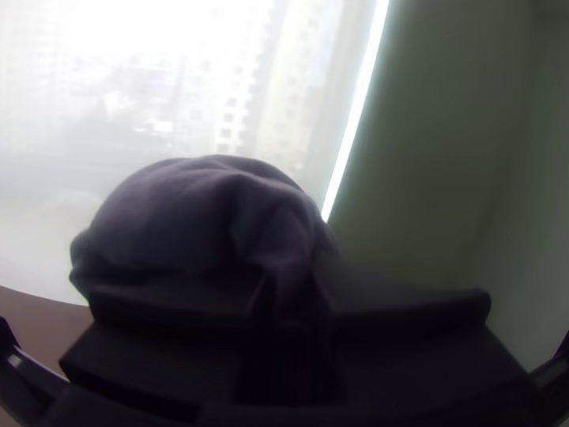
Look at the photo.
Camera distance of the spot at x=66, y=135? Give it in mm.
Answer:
Looks like 453 mm.
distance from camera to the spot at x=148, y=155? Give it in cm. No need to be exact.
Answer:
Roughly 54 cm from the viewpoint.
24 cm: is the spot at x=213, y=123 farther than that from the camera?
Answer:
yes
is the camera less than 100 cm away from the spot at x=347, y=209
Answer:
yes
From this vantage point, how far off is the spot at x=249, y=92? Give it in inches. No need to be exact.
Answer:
It's about 21 in away.
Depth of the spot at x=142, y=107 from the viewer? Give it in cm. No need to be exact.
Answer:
About 48 cm.
